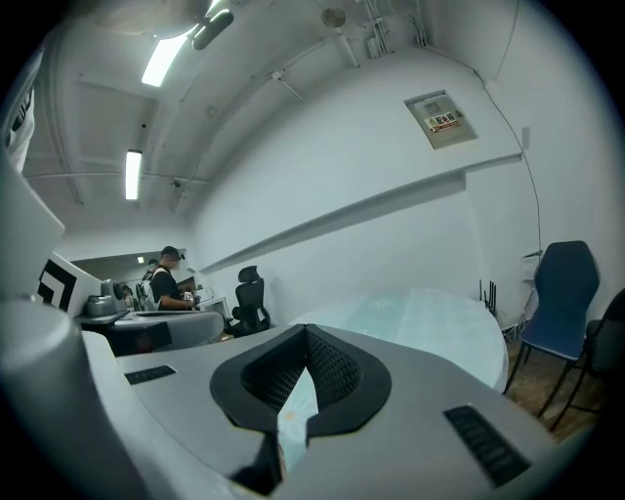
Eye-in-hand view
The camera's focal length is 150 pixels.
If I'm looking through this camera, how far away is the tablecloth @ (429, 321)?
450 mm.
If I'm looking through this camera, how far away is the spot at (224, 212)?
2178 mm.
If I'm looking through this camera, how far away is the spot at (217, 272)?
2772 mm.
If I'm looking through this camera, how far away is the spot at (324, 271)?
1530 mm.
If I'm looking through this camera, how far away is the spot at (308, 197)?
1377 mm.
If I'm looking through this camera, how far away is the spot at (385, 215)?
1182 mm.
